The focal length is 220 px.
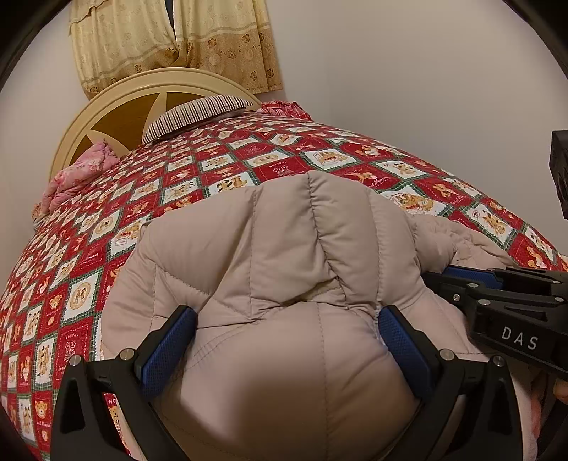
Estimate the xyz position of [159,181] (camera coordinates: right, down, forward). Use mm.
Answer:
(-328, -164, 481)

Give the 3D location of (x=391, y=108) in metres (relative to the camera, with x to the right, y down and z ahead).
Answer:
(0.673, -0.872, 1.084)

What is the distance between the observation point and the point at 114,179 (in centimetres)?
64.7

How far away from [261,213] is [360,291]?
0.258 ft

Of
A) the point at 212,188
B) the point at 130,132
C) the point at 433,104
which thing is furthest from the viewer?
the point at 130,132

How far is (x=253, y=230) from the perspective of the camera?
0.443 feet

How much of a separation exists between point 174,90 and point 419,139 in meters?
1.59

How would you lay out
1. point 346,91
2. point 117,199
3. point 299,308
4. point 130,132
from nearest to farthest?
point 299,308 → point 117,199 → point 130,132 → point 346,91

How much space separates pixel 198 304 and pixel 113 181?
33.52 inches

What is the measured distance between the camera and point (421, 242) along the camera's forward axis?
0.497 ft

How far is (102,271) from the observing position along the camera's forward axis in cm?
24.8

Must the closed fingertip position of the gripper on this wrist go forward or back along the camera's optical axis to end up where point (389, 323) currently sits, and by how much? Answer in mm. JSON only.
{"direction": "back", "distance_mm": 27}

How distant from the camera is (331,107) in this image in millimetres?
1588

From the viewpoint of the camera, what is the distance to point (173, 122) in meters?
0.92

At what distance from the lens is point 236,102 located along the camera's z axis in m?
1.00

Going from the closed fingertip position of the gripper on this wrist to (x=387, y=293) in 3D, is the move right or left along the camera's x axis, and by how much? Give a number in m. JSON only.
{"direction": "right", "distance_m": 0.065}

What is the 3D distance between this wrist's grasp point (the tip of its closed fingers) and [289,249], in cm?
3.2

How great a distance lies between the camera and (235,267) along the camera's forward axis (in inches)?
5.11

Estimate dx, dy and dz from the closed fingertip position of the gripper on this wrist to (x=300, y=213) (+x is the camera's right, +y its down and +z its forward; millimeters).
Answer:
(9, -54, 5)

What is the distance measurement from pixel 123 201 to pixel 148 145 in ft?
2.88

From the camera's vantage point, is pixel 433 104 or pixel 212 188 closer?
pixel 212 188

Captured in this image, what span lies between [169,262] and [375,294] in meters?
0.14

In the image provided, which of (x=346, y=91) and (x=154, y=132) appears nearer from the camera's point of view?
(x=154, y=132)

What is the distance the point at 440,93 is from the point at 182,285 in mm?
1331

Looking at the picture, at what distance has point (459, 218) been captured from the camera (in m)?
0.23

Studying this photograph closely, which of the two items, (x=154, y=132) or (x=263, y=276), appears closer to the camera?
(x=263, y=276)

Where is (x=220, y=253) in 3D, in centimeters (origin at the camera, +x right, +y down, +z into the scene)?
(-4.0, 0.5, 13.0)
